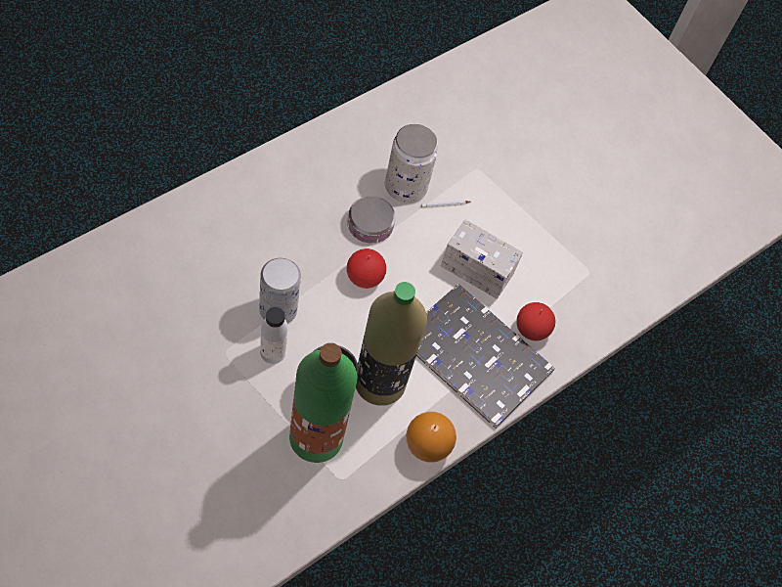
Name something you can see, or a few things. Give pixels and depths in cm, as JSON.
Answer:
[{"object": "bottle", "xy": [274, 336], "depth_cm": 172.1}, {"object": "can", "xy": [370, 219], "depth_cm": 193.0}]

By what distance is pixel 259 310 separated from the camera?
72.59 inches

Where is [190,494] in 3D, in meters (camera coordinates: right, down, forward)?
(-0.313, 0.313, 1.678)

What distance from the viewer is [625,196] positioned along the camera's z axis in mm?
2073

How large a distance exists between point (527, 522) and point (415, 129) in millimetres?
1084

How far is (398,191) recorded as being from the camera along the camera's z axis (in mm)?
1970

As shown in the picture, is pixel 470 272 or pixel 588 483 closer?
pixel 470 272

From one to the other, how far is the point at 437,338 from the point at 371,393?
169 millimetres

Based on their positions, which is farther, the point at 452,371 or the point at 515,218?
the point at 515,218

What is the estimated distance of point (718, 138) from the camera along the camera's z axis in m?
2.17

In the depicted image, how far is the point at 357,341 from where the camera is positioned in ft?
6.05

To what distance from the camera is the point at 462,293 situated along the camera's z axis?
1903 millimetres

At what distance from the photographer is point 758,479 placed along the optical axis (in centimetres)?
267.4

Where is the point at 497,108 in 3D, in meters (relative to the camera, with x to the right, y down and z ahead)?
(0.211, -0.369, 2.141)

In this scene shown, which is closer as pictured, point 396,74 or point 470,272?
point 470,272

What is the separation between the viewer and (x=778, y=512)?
8.656 feet

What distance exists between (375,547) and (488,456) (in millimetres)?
360

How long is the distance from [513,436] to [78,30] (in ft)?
5.58
